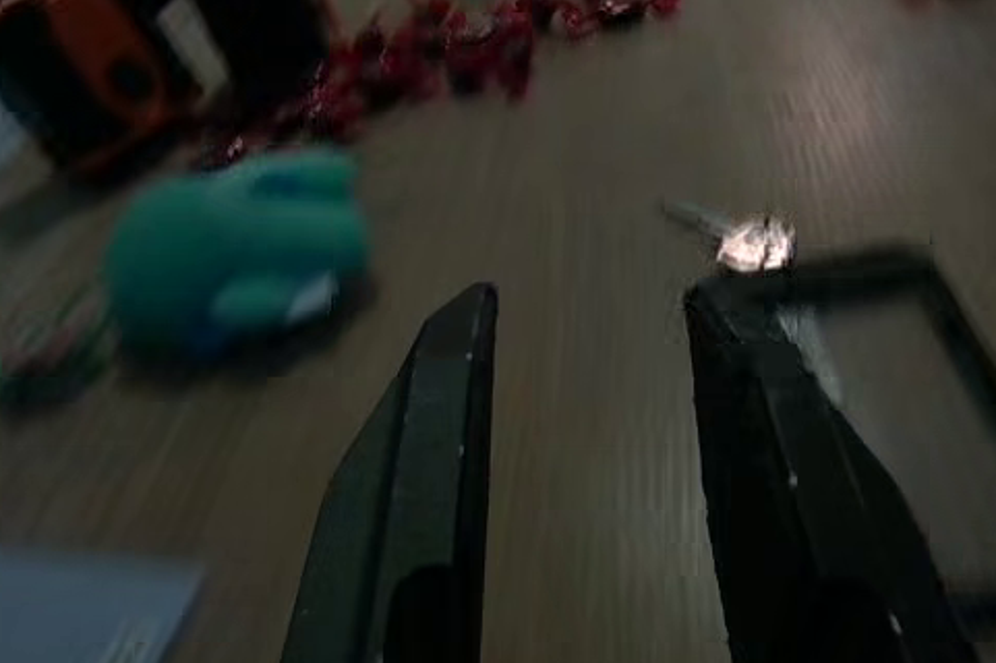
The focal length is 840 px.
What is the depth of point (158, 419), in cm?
26.8
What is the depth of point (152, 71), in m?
0.423
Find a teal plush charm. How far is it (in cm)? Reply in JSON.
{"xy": [235, 253], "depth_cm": 27.9}
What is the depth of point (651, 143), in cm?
33.2
